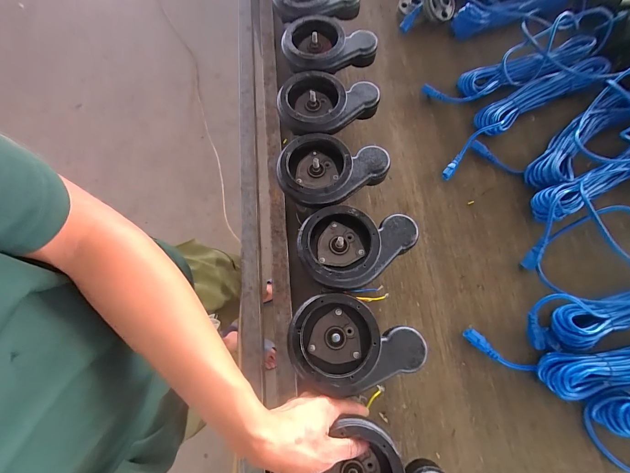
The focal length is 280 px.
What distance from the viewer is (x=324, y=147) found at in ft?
1.513

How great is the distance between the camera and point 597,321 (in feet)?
1.625

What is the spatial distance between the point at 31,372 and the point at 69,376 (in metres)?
0.027

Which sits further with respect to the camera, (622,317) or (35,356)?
(622,317)

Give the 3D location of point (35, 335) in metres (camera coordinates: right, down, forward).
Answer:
(-0.225, 0.080, 0.228)

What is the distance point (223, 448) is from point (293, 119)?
1.319 m

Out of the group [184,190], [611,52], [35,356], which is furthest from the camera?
[184,190]

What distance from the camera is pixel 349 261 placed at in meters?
0.403

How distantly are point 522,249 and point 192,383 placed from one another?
2.111 feet

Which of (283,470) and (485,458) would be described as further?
(485,458)

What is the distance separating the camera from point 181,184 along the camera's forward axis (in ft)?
5.628

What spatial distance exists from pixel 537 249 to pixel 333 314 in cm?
44.3

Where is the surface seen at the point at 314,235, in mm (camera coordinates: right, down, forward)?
(-1, -1, 438)

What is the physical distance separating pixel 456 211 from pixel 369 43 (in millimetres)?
386

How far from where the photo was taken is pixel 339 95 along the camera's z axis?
1.553 ft

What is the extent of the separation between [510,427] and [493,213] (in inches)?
16.10

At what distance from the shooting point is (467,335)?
0.513m

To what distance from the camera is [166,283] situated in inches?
9.99

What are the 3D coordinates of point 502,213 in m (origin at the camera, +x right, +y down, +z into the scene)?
(0.414, -0.050, 0.625)

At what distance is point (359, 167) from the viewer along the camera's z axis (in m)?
0.429

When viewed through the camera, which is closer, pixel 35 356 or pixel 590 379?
pixel 35 356

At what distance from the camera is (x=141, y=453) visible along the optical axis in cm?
35.4

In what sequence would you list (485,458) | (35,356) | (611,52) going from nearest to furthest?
1. (35,356)
2. (485,458)
3. (611,52)
